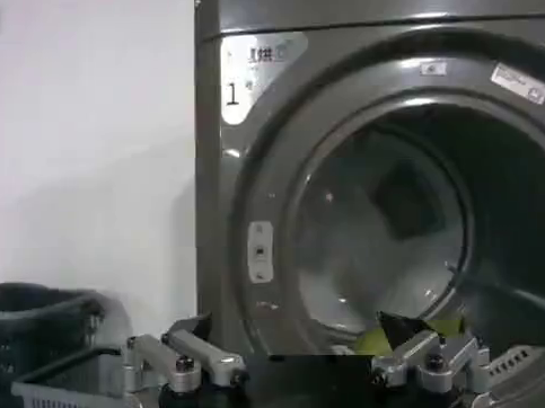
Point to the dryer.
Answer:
(254,142)

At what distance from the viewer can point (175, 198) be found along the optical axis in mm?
86

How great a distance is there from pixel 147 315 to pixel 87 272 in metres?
0.018

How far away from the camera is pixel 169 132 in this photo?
8.8 cm

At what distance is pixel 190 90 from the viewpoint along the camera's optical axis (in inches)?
3.47

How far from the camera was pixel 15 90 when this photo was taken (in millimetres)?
92

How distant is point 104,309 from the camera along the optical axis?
8.6 cm

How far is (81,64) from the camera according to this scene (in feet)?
0.299

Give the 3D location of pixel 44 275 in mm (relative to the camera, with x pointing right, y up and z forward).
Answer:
(-54, -17, 88)

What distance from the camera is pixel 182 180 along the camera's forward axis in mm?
87

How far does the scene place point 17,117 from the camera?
0.092m

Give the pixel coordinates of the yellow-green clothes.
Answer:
(445, 326)

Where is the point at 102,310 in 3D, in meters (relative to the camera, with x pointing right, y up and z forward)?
(-0.039, -0.025, 0.086)
